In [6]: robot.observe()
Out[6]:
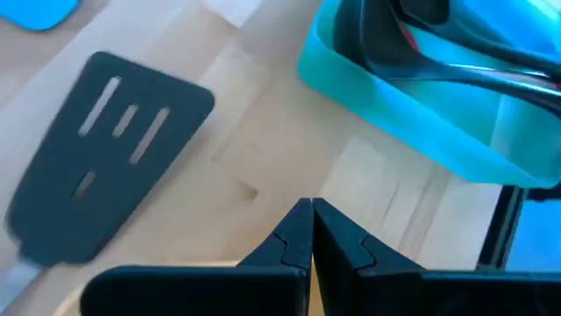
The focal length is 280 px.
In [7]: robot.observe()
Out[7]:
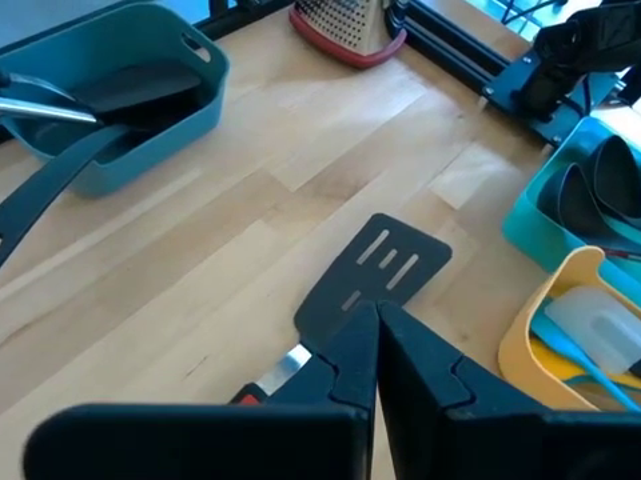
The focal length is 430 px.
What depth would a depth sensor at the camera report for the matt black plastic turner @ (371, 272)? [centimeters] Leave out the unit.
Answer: 40.7
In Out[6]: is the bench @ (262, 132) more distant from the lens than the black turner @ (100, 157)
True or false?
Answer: True.
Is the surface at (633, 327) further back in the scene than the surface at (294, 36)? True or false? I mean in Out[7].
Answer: False.
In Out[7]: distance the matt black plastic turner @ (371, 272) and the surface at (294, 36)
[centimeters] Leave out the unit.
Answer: 38.3
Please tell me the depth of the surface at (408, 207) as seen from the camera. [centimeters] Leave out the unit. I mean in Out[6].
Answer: 28.4
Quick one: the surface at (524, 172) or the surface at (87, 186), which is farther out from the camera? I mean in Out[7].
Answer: surface at (524, 172)
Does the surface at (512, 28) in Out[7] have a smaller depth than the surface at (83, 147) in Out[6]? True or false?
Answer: False.
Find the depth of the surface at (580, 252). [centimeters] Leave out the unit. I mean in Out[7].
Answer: 38.8
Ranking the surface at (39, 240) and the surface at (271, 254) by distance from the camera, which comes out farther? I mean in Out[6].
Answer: surface at (39, 240)
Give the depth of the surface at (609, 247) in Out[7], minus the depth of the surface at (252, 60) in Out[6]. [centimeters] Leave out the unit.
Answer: 18.2
